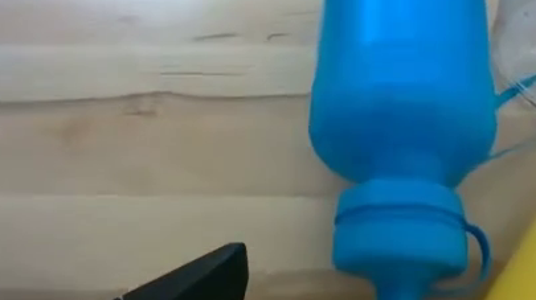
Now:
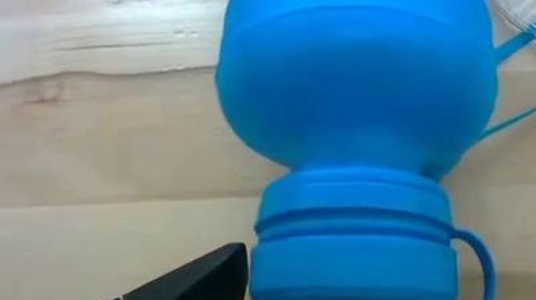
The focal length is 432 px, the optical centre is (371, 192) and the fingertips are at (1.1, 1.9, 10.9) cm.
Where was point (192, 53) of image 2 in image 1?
[260, 83]
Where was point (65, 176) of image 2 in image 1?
[161, 173]
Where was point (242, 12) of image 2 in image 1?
[329, 74]
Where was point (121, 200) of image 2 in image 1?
[209, 195]
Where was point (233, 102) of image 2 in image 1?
[320, 134]
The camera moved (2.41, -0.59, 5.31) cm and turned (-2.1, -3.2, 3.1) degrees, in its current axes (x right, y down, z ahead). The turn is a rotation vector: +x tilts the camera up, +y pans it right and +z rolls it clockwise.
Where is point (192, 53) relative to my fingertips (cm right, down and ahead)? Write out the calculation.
Match in image 1: (260, 83)
Lens distortion: small
Corrected for the turn = (260, 83) rotated by (2.1, 3.2, -3.1) degrees = (278, 73)
Shift in x = 278 - 192 = 86 px
Pixels from centre = 278 - 371 = -93 px
Depth = (focal length * move right - pixels from centre * move ahead) / shift = (432 * 2.41 - (-93) * 5.31) / 86 = (1041.12 - (-493.83)) / 86 = 1534.95 / 86 = 17.8 cm
Right of the camera = (x - centre x) * depth / focal length = (192 - 371) * 17.8 / 432 = -7.4 cm
Down from the camera = (y - centre y) * depth / focal length = (53 - 192) * 17.8 / 432 = -5.7 cm
Offset = (right, down, depth) - fingertips = (-7.4, -5.7, 17.8) - (1.1, 1.9, 10.9) = (-8.5, -7.6, 6.9) cm
Between the fingers? no
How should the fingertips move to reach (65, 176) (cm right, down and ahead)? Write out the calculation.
Match in image 1: (161, 173)
Lens distortion: small
Corrected for the turn = (161, 173) rotated by (2.1, 3.2, -3.1) degrees = (189, 168)
Shift in x = 189 - 65 = 124 px
Pixels from centre = 189 - 371 = -182 px
Depth = (focal length * move right - pixels from centre * move ahead) / shift = (432 * 2.41 - (-182) * 5.31) / 124 = (1041.12 - (-966.42)) / 124 = 2007.54 / 124 = 16.2 cm
Right of the camera = (x - centre x) * depth / focal length = (65 - 371) * 16.2 / 432 = -11.5 cm
Down from the camera = (y - centre y) * depth / focal length = (176 - 192) * 16.2 / 432 = -0.6 cm
Offset = (right, down, depth) - fingertips = (-11.5, -0.6, 16.2) - (1.1, 1.9, 10.9) = (-12.6, -2.5, 5.3) cm
Between the fingers? no
